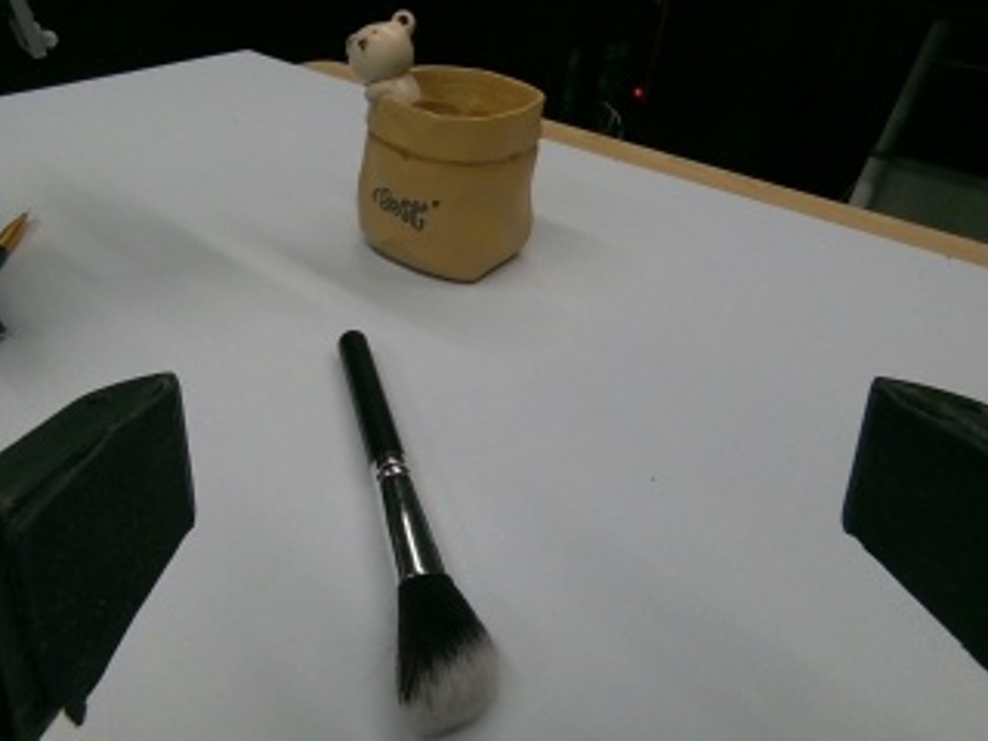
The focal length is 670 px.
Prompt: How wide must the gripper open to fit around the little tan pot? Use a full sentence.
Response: To grasp the little tan pot, the gripper must open about 3.0in.

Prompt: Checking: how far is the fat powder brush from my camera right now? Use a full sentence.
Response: Along the camera's viewing axis, the fat powder brush is 7.4in out.

